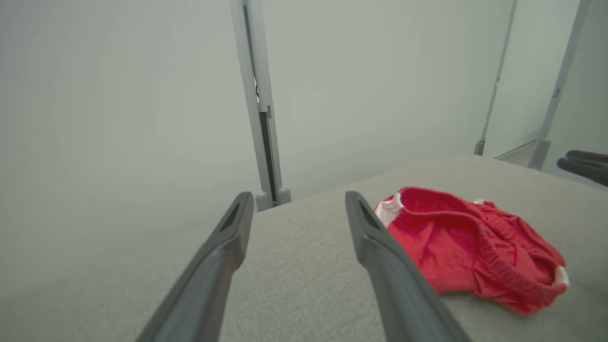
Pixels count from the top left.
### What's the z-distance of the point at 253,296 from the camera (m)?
Around 0.252 m

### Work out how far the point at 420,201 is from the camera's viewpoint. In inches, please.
Around 11.2 in

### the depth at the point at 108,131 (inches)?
Around 20.8 in

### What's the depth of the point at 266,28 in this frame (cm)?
Around 59.8 cm

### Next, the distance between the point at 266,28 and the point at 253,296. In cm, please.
Around 61.1 cm

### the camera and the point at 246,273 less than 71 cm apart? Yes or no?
Yes

